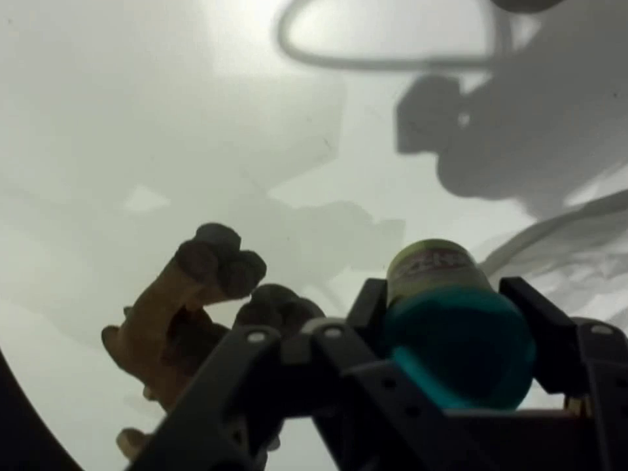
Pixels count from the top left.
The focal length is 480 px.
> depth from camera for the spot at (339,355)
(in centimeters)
11.2
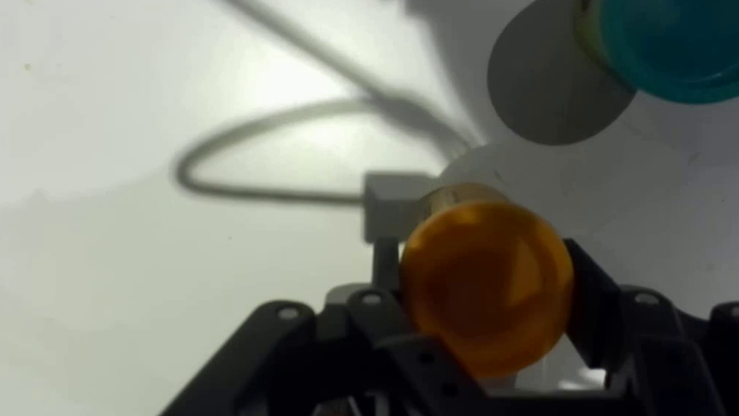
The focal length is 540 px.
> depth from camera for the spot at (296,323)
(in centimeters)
11.4
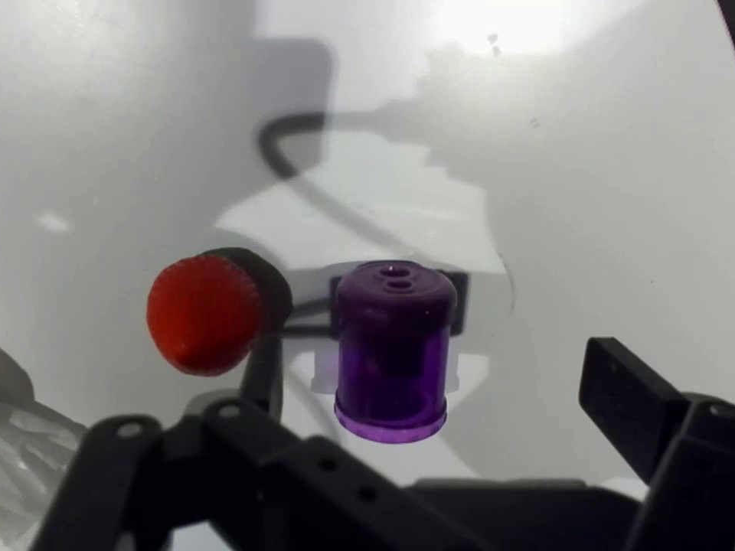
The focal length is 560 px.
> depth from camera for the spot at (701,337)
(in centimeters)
26.4
